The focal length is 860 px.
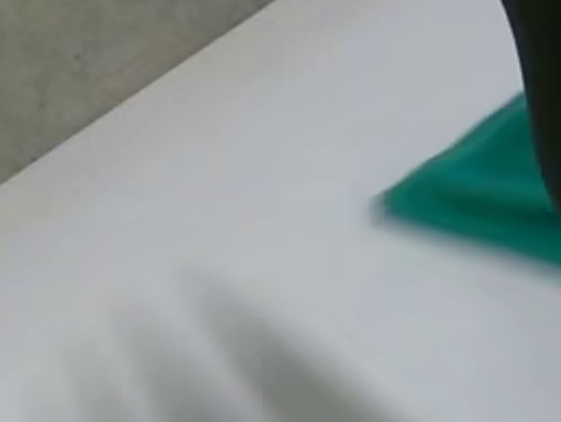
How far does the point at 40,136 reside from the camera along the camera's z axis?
0.646 metres

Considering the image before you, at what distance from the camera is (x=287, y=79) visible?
50.0 cm

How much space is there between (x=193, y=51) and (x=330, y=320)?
44.2 cm

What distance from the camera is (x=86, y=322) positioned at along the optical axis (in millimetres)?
357

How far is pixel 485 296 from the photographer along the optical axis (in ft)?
0.821

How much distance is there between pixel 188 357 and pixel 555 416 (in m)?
0.128

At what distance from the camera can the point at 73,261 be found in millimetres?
424

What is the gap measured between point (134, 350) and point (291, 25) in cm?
34.3

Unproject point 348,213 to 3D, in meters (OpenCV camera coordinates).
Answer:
(0.024, 0.000, 0.327)

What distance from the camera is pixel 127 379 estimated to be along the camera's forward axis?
11.84 inches

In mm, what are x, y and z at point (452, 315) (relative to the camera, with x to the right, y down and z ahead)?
(46, 28, 249)

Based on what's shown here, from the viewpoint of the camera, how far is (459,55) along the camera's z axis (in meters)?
0.404

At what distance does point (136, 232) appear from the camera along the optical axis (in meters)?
0.416

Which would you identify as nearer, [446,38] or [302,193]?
[302,193]

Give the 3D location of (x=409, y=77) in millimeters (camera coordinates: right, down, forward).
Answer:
(58, -62, 410)

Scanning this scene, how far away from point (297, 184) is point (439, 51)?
0.104m

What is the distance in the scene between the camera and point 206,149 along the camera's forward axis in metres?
0.465

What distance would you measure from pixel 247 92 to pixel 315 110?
94 mm

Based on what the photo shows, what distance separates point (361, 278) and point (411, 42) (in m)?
0.201
